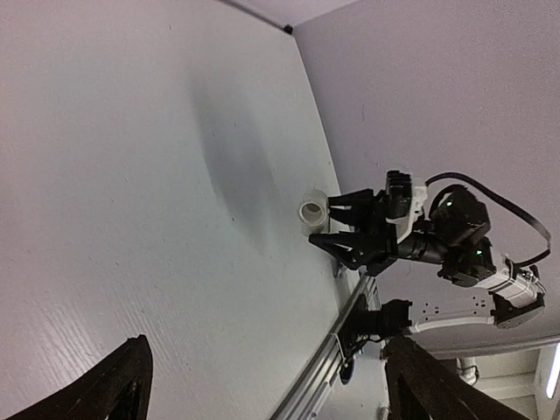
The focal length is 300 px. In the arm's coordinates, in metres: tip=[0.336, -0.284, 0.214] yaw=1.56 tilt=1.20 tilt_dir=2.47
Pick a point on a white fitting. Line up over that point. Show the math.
White fitting: at (313, 207)
Where the gripper would land: (66, 315)
Error right in the picture ≈ 0.224 m
Error up in the picture ≈ 0.144 m
Picture right, in the arm's axes = (cos(yaw), sin(yaw)) = (cos(1.56), sin(1.56)) = (0.011, 1.000)
Picture up, in the arm's axes = (-sin(yaw), cos(yaw)) = (-1.000, 0.011)
Move = error right × picture right + error up × picture up = 0.224 × (0.011, 1.000) + 0.144 × (-1.000, 0.011) = (-0.142, 0.226) m
New position = tip + move = (0.336, -0.284) + (-0.142, 0.226) = (0.194, -0.058) m
Distance to move = √((-0.142)² + 0.226²) = 0.267 m
Already lined up (within 0.02 m)? 0.267 ≥ 0.02, so no
